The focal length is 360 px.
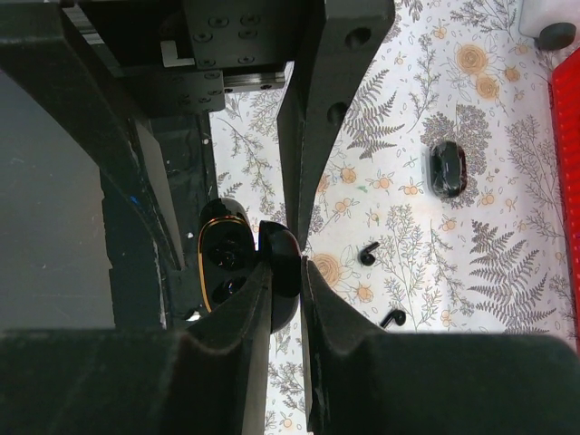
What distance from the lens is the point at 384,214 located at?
1.386 feet

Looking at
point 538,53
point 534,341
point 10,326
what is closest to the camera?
point 534,341

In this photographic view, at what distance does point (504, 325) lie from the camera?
0.418 metres

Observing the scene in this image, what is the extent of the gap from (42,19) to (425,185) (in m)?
0.409

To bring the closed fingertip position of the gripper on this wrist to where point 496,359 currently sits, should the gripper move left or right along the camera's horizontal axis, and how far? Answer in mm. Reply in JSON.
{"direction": "right", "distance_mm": 20}

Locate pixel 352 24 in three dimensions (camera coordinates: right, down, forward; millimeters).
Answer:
(18, -56, 100)

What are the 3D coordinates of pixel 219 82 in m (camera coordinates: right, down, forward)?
(-0.031, -0.060, 0.154)

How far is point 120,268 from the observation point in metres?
0.401

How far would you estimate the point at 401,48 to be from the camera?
1.455ft

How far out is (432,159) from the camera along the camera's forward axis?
16.47 inches

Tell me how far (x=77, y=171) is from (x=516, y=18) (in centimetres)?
57.8

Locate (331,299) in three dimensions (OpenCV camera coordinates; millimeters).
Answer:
(11, 21, 98)

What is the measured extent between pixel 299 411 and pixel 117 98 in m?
0.383

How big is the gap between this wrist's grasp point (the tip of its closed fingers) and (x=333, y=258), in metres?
0.272

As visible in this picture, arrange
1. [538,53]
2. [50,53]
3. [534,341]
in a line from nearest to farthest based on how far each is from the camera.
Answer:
1. [534,341]
2. [50,53]
3. [538,53]

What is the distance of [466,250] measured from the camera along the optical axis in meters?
0.424

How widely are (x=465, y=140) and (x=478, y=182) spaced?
5.4cm

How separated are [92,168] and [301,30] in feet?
1.217

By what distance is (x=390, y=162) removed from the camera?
1.407ft

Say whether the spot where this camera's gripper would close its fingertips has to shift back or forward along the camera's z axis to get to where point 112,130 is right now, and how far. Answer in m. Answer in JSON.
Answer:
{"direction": "back", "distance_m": 0.029}

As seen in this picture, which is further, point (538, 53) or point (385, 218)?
point (538, 53)

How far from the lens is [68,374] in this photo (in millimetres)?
32

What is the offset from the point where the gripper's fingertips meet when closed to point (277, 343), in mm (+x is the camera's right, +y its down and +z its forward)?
(-13, 118, 253)

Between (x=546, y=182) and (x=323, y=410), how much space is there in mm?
492

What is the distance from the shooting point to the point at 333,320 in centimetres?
8.3

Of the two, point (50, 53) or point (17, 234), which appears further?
point (17, 234)

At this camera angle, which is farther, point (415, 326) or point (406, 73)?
point (406, 73)
